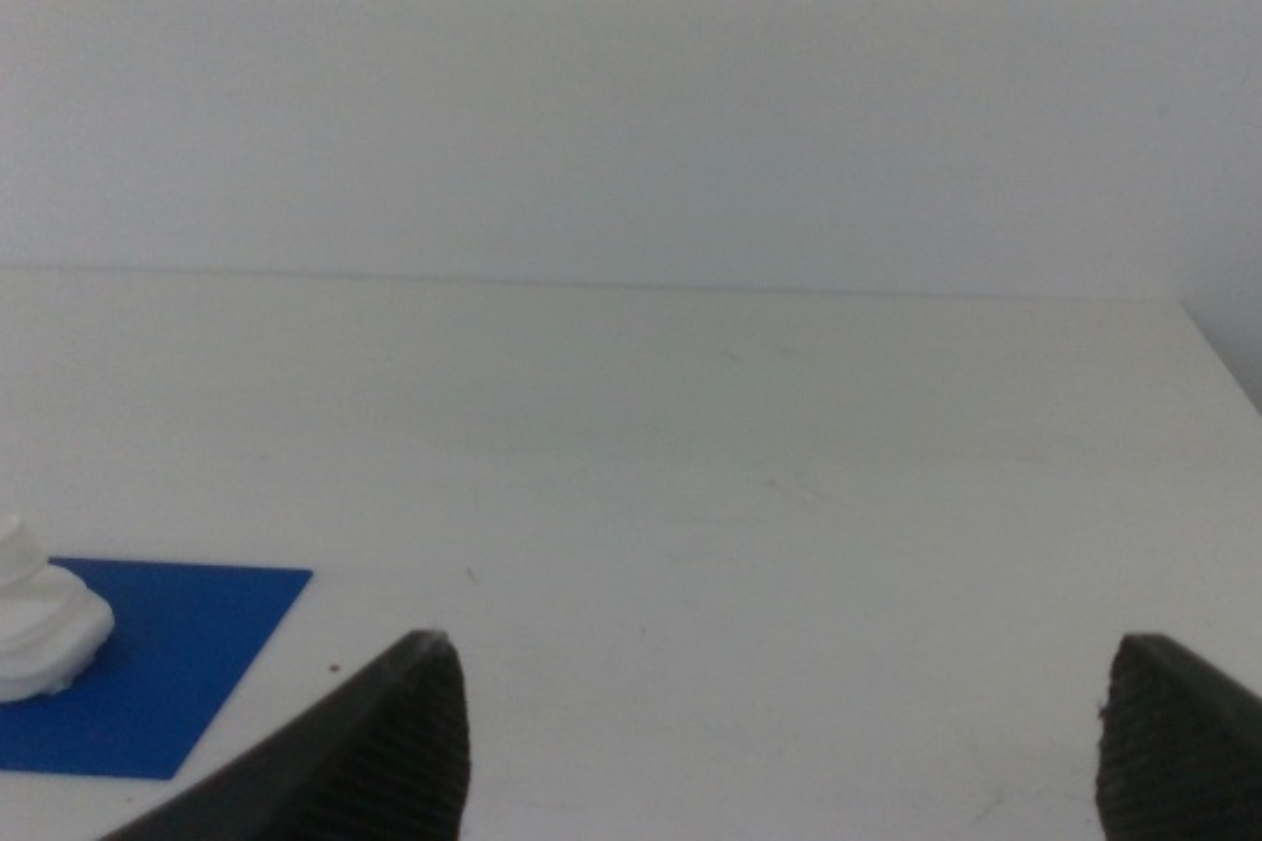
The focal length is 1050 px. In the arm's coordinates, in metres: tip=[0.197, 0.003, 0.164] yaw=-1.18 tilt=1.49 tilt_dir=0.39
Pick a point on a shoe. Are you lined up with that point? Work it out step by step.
Shoe: pixel (33, 617)
Spot straight below the gripper: below the picture
Error right in the picture ≈ -0.224 m
Error up in the picture ≈ 0.178 m
Picture right, in the arm's axes = (cos(yaw), sin(yaw)) = (cos(-1.18), sin(-1.18)) = (0.381, -0.925)
Picture up, in the arm's axes = (-sin(yaw), cos(yaw)) = (0.925, 0.381)
Move = error right · picture right + error up · picture up = -0.224 · (0.381, -0.925) + 0.178 · (0.925, 0.381) = (0.079, 0.275) m
Target = tip + move = (0.197, 0.003) + (0.079, 0.275) = (0.276, 0.278) m
Length of the move = √(0.079² + 0.275²) = 0.286 m
Lined up (within 0.02 m)? 0.286 ≥ 0.02, so no
